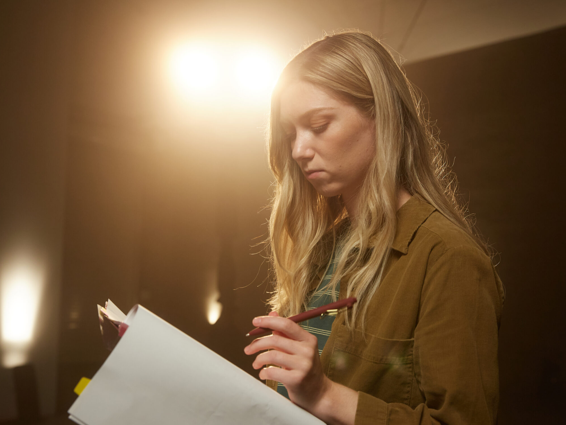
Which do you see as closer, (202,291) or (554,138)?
(554,138)

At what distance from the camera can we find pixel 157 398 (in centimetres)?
49

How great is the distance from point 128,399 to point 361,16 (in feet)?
6.75

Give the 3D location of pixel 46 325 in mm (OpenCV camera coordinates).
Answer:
(-1077, 514, 2007)

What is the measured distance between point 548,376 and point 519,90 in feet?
3.74

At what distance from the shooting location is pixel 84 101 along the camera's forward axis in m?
2.11

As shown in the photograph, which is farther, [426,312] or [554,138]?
[554,138]

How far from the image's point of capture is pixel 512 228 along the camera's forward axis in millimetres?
1720

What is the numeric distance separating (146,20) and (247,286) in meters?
1.37

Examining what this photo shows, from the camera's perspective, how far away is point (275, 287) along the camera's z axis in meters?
1.29

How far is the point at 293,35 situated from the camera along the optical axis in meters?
2.14

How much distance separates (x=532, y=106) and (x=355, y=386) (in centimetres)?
157

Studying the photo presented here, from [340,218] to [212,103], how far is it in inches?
51.7

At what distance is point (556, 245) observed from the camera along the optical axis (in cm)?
164

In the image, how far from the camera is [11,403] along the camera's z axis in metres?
1.96

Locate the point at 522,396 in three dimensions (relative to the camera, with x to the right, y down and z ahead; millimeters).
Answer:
(934, 718, 1644)

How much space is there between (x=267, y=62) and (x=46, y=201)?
1.23m

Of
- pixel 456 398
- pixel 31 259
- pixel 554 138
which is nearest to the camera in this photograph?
pixel 456 398

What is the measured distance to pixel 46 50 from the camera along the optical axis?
2124 mm

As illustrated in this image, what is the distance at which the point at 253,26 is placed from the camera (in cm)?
213

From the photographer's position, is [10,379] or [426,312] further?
[10,379]

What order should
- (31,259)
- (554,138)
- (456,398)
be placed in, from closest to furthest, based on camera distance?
(456,398) < (554,138) < (31,259)

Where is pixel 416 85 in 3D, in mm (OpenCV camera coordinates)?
(616, -585, 1973)
